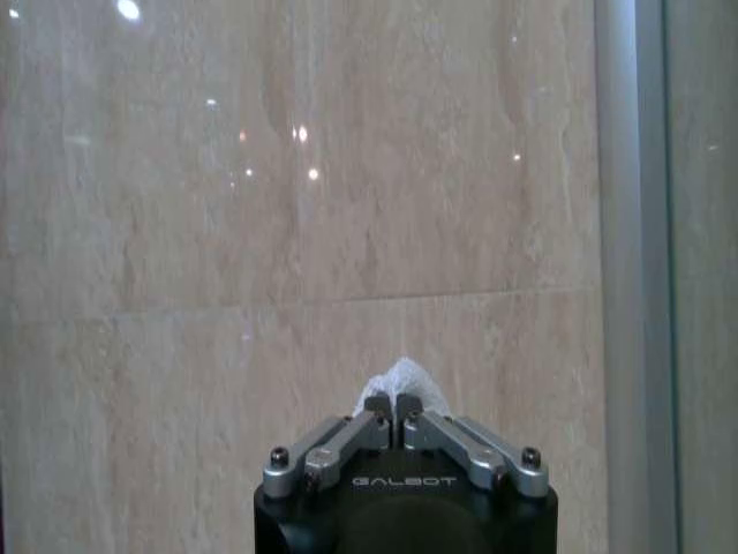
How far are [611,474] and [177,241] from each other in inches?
15.75

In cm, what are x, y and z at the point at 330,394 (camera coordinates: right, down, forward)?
(-3.6, 7.1, 31.4)

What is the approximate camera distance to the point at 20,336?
1.002 feet

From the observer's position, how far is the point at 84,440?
306 millimetres

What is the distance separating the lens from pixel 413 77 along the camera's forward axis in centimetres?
32.0

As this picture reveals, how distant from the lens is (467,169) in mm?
321

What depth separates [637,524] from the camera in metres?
0.297

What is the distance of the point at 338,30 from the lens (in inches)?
12.52

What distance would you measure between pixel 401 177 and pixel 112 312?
10.17 inches

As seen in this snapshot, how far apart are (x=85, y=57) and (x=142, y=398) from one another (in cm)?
22.1

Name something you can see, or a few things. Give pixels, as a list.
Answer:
- towel (401, 379)

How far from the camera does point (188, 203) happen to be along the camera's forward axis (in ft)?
1.022

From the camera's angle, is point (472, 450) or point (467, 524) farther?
point (472, 450)

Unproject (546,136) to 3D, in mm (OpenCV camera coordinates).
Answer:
(151, -95, 323)

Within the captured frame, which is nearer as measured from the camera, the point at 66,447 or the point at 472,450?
the point at 472,450

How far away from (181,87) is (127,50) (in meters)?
0.051

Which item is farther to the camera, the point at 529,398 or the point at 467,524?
the point at 529,398

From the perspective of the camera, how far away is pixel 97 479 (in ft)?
1.003
